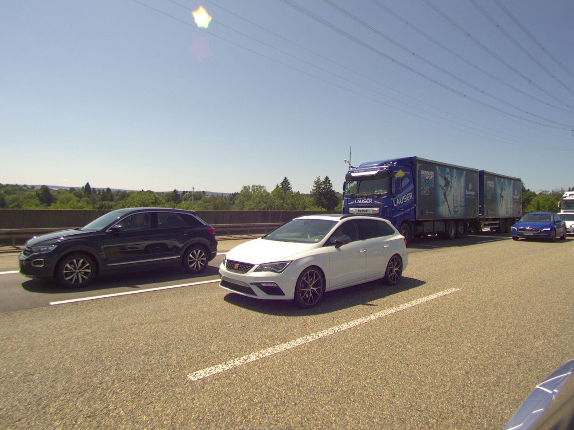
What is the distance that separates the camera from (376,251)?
694 centimetres

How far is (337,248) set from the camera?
20.1 feet

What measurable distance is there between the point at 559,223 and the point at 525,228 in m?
1.48

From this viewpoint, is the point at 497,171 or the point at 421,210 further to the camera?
the point at 497,171

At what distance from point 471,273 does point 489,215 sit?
16339 millimetres

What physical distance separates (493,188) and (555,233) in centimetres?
547

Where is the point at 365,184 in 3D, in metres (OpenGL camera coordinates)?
(3.79, 1.42, -17.70)

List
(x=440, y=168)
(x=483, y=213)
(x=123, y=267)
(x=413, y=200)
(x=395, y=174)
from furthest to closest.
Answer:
(x=483, y=213)
(x=440, y=168)
(x=413, y=200)
(x=395, y=174)
(x=123, y=267)

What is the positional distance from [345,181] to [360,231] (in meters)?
10.8

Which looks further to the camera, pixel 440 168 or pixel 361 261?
pixel 440 168

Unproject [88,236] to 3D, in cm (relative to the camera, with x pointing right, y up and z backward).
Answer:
(-388, -41, -668)

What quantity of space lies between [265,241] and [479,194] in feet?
64.3

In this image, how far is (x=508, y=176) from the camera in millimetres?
25442

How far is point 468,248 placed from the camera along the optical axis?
14.7 metres

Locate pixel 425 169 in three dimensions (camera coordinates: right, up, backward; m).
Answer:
(6.51, 2.08, -17.34)

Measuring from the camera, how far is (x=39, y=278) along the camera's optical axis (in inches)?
243

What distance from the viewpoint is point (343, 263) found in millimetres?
6147

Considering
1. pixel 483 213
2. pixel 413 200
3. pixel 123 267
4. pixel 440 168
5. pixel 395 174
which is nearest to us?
pixel 123 267

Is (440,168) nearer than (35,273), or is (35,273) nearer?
(35,273)

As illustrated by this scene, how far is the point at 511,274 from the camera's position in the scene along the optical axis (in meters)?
8.76

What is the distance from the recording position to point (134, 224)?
314 inches

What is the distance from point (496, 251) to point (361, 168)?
612 centimetres

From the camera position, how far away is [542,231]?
1857 centimetres
